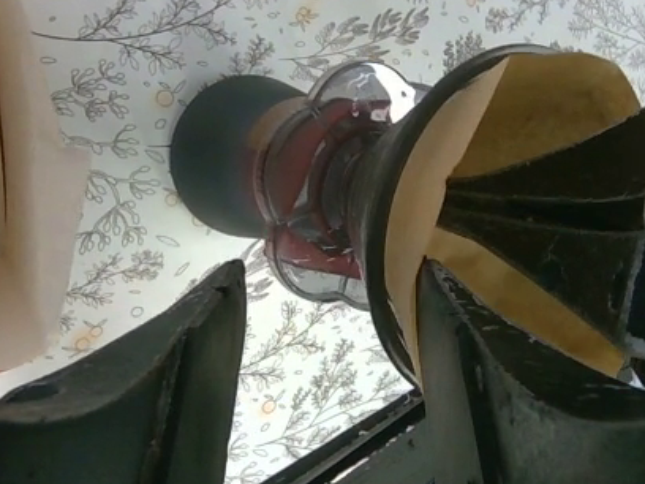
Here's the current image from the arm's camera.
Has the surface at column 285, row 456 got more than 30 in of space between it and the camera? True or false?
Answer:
False
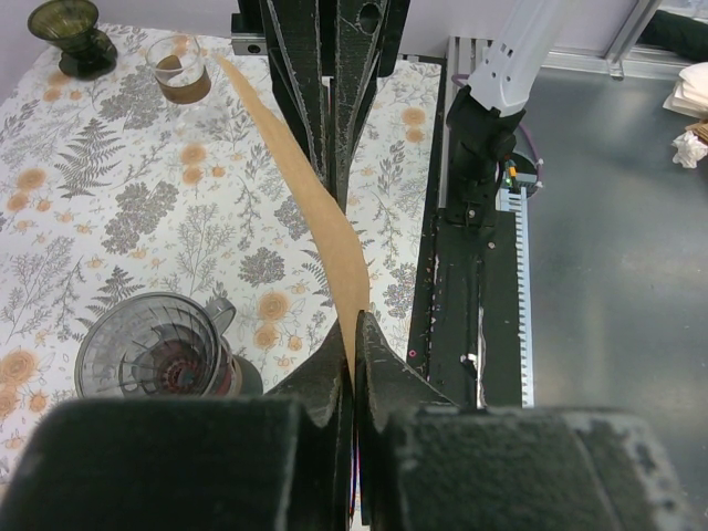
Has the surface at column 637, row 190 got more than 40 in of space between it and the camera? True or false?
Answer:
False
